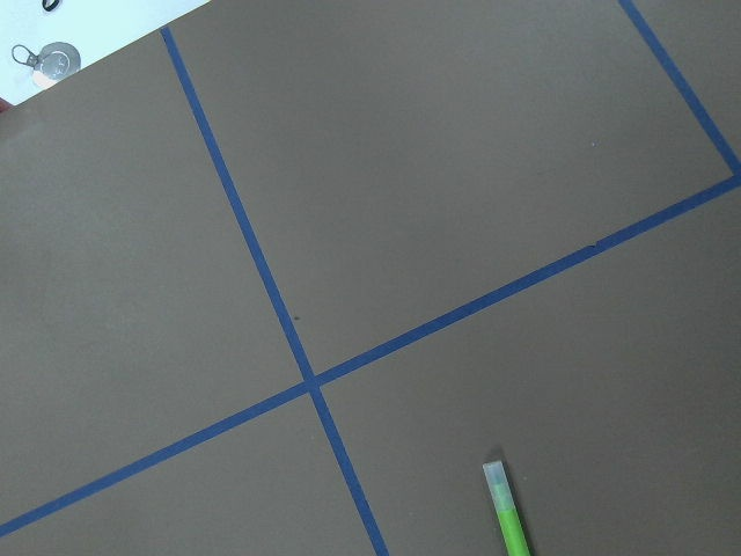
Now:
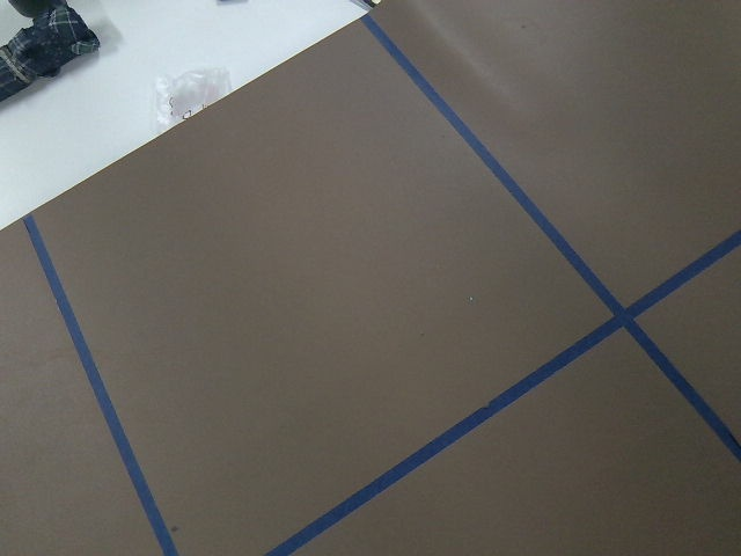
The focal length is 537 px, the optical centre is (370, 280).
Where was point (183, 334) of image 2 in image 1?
[311, 151]
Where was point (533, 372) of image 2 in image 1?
[643, 219]
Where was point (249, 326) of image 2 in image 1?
[374, 150]
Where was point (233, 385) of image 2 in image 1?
[355, 201]
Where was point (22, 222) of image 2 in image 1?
[159, 34]
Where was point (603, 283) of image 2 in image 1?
[728, 143]
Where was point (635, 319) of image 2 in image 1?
out of view
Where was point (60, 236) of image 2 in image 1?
[196, 49]
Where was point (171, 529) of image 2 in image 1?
[294, 318]
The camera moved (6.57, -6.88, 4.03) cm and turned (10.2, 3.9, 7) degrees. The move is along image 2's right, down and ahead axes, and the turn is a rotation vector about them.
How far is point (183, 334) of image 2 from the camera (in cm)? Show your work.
Same point in image 1: (311, 151)
Lens distortion: small
With the camera's turn undone = (311, 151) rotated by (-10.2, -3.9, -7) degrees = (266, 258)
Shift in x = 266 - 183 = 83 px
Pixels from centre = 266 - 370 = -104 px
Depth = (focal length × move right - pixels from centre × move ahead) / shift = (537 × 6.57 - (-104) × 4.03) / 83 = (3528.09 - (-419.12)) / 83 = 3947.21 / 83 = 47.6 cm
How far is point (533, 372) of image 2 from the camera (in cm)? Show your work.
Same point in image 1: (643, 219)
Lens distortion: small
With the camera's turn undone = (643, 219) rotated by (-10.2, -3.9, -7) degrees = (593, 286)
Shift in y = 286 - 372 = -86 px
Pixels from centre = 286 - 280 = 6 px
Depth = (focal length × move down - pixels from centre × move ahead) / shift = (537 × (-6.88) - 6 × 4.03) / (-86) = (-3694.56 - 24.18) / (-86) = -3718.74 / (-86) = 43.2 cm
